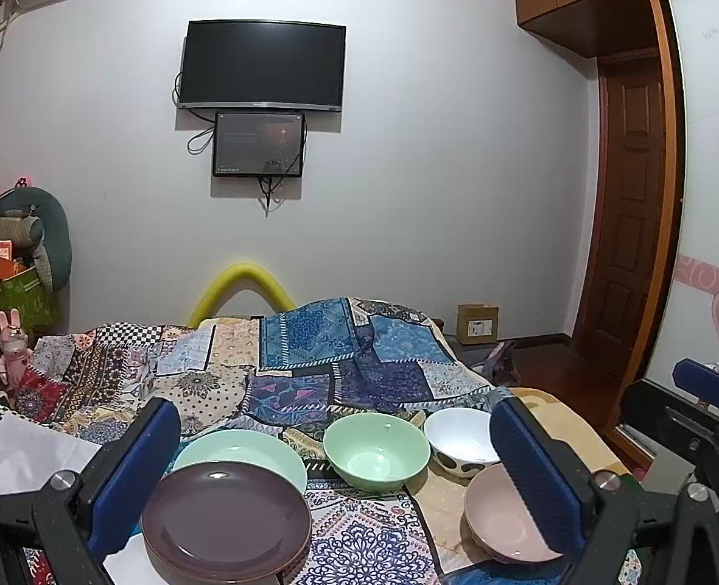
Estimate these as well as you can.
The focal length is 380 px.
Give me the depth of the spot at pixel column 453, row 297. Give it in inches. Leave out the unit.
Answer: 81.3
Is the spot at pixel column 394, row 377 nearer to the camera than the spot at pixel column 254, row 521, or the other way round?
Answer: spot at pixel column 254, row 521
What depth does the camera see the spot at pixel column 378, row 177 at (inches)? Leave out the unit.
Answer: 69.2
